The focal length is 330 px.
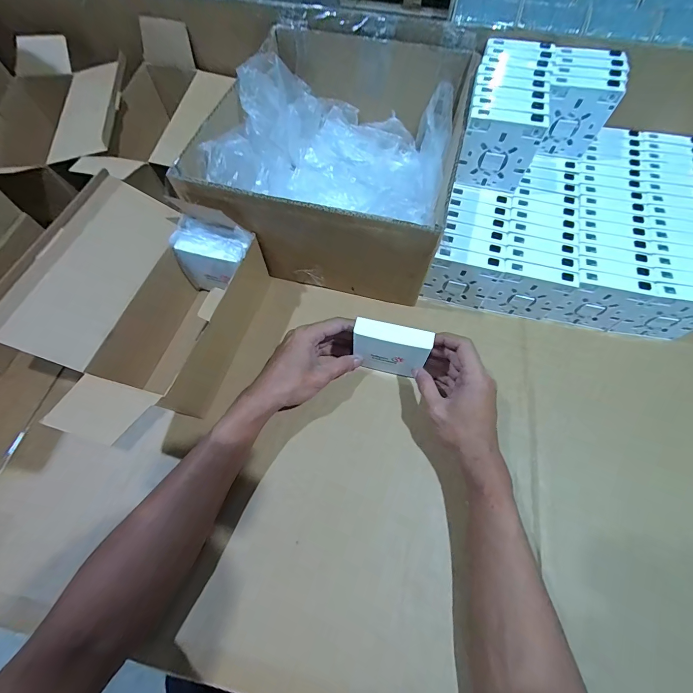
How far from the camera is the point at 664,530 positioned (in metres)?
0.387

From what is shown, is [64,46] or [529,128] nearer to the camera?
[529,128]

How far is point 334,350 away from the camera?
43.0 cm

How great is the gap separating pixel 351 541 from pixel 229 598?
12.9 centimetres

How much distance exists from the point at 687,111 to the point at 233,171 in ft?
2.087

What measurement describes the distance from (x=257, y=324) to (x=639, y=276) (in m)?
0.481

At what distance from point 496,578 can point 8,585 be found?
468 millimetres

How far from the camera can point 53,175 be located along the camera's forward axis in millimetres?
466

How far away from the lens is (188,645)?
0.989 ft

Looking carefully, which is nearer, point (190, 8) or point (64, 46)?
point (190, 8)

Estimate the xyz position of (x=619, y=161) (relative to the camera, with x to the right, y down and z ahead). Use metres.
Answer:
(0.388, -0.262, 0.466)

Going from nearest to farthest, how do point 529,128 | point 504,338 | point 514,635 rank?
point 514,635
point 529,128
point 504,338

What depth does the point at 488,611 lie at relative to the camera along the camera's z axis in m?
0.282

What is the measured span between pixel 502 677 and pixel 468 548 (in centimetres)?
9.3

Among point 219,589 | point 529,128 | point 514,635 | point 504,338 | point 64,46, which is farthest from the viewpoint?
point 64,46

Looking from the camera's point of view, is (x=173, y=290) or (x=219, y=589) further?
(x=173, y=290)

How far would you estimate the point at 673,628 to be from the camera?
357 mm

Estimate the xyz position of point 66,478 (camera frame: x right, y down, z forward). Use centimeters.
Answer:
(-31.5, 14.8, 36.9)

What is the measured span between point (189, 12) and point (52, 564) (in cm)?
72.6

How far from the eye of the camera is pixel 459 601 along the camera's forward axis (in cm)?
32.2

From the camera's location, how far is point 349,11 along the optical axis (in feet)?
1.469

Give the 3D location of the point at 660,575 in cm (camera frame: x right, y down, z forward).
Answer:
(36.3, 26.4, 37.9)

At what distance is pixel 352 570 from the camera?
334 millimetres
